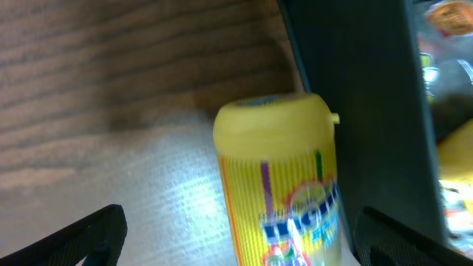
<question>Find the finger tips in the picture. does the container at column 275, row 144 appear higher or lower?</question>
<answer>In the picture, the container at column 275, row 144 appears higher than the finger tips.</answer>
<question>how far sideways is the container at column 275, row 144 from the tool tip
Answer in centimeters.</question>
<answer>Estimate: 1.5 cm to the right.</answer>
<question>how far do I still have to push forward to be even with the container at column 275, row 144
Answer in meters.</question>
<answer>Approximately 0.011 m.</answer>
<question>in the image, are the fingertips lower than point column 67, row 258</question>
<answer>No.</answer>
